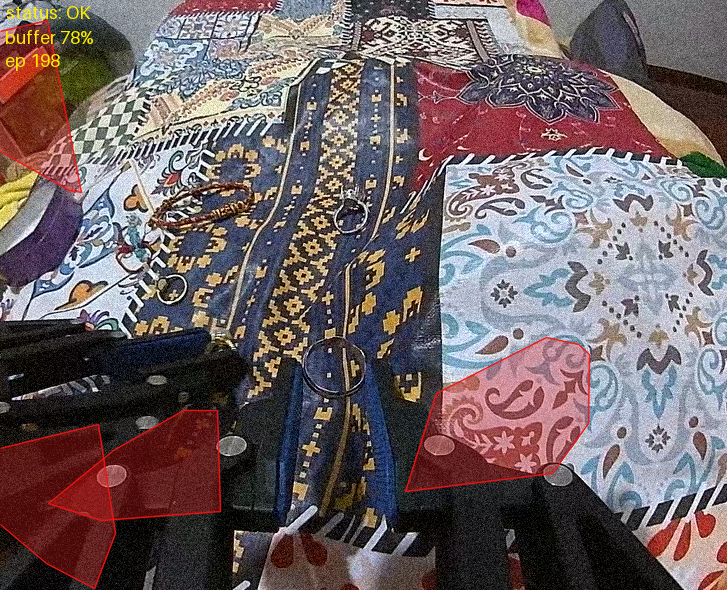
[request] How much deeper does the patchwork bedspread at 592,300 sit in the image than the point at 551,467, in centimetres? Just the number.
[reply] 3.9
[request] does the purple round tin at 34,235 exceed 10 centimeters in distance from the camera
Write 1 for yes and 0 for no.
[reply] 1
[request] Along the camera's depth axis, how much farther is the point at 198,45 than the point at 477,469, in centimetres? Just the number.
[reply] 46.8
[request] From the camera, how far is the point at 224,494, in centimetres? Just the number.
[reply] 6.4
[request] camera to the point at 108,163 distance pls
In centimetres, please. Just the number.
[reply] 29.6
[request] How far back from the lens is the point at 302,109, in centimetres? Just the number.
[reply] 25.5
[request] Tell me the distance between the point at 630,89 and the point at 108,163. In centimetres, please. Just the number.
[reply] 44.2
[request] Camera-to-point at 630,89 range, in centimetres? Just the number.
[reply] 19.7
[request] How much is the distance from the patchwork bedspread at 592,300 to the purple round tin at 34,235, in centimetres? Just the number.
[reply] 32.4
